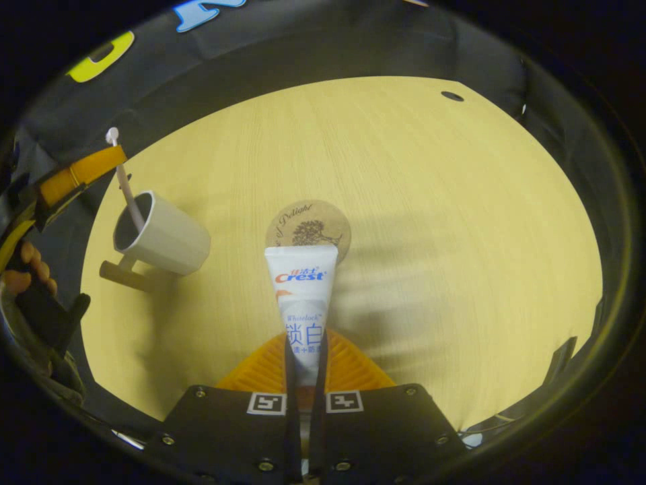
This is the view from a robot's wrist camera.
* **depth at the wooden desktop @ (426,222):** 21.3 centimeters
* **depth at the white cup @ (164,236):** 15.3 centimeters
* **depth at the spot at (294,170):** 26.4 centimeters
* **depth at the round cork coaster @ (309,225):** 22.2 centimeters
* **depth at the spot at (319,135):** 29.3 centimeters
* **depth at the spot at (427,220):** 21.4 centimeters
